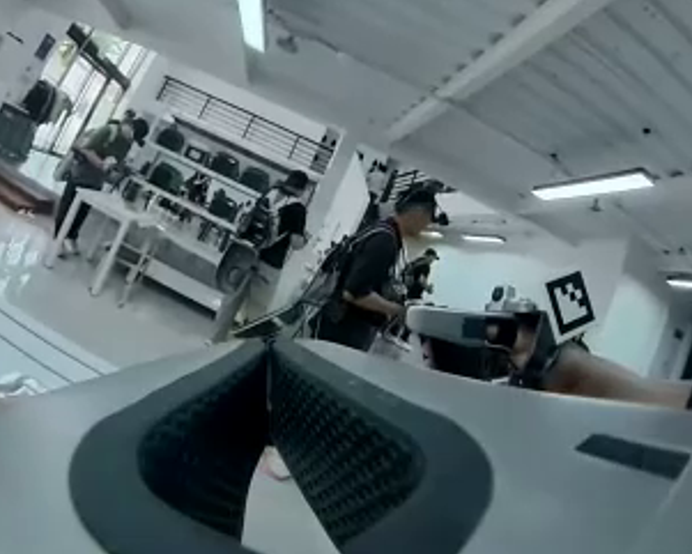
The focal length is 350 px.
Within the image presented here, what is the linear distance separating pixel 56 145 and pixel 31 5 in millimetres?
2239

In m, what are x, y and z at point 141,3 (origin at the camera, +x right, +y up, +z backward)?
(-2.365, 3.176, -2.784)

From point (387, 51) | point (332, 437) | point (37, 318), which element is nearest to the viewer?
point (332, 437)

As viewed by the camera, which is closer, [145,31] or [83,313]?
[83,313]

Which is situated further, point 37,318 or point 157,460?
point 37,318

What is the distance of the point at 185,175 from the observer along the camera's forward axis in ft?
11.928

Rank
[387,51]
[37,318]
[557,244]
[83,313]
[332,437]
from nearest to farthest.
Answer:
1. [332,437]
2. [37,318]
3. [83,313]
4. [387,51]
5. [557,244]

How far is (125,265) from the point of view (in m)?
3.324

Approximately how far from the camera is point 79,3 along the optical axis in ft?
9.175

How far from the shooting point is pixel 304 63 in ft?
10.987

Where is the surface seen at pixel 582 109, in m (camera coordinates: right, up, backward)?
(2.011, 1.217, -2.472)

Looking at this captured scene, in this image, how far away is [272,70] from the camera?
372.6 cm

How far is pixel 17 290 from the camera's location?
1958mm

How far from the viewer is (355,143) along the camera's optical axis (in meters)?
4.234

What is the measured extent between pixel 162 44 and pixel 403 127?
333.2 centimetres

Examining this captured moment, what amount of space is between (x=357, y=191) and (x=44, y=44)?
589.2cm

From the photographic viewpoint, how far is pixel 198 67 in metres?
3.577

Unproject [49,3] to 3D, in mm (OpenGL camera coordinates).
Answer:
(-3994, 3548, -2632)

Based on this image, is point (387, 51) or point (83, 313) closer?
point (83, 313)

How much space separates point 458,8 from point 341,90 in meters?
2.085

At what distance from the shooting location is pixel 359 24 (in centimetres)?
242.5

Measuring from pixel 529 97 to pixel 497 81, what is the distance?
1.061ft

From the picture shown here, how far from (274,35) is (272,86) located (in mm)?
1127
